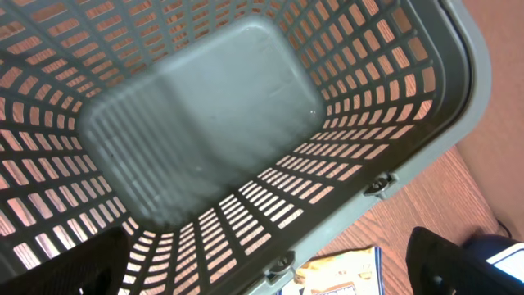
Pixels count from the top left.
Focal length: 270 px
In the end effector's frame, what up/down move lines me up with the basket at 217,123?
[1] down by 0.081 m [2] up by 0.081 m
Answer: [1] down by 0.081 m
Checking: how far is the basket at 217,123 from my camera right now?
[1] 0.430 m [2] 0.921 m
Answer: [1] 0.430 m
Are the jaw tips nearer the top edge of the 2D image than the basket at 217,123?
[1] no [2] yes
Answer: [1] no
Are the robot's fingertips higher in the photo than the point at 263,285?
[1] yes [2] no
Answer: [1] yes
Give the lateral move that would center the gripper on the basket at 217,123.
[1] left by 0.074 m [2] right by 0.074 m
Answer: [1] left by 0.074 m
